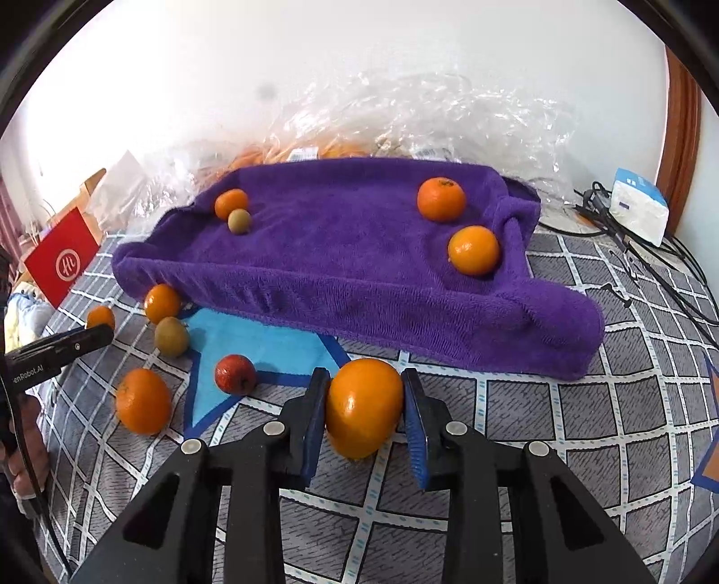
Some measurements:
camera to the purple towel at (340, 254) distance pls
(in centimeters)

Looks like 20.8 centimeters.

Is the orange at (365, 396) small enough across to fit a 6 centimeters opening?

yes

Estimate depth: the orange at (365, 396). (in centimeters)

I'd estimate 9.4 centimeters.

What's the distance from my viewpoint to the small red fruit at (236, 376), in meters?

Somewhere near 0.130 meters.

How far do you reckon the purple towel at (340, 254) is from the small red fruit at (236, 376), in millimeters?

Estimated: 119 millimeters.

